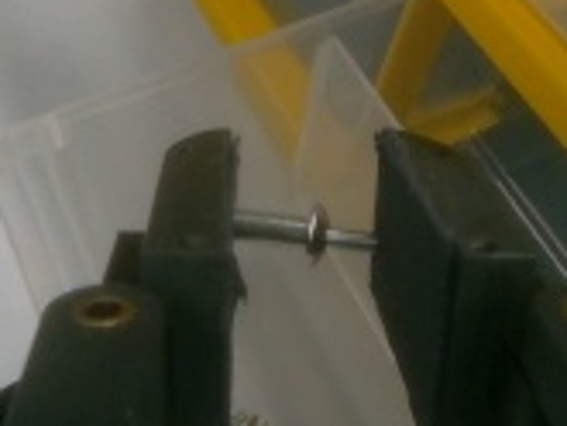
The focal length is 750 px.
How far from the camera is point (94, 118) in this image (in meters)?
0.150

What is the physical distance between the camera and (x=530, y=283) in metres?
0.076

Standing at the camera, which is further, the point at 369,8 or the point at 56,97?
the point at 56,97

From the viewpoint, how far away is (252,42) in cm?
15.9

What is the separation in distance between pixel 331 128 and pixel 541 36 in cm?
5.6

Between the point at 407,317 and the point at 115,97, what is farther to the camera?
the point at 115,97

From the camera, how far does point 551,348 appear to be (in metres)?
0.068

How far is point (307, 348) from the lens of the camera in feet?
0.787

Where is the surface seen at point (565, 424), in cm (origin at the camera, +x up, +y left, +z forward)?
(-1.7, -2.3, 6.4)

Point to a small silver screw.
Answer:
(300, 231)

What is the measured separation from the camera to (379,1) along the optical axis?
169 millimetres

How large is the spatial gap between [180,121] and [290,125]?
34mm

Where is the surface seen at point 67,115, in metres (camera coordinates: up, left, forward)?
(0.020, 0.043, 0.146)

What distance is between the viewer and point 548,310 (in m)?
0.073

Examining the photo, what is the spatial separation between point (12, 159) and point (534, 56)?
0.343 ft

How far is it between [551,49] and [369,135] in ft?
0.141

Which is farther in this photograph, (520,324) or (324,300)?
(324,300)

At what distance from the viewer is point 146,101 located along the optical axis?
15.4cm
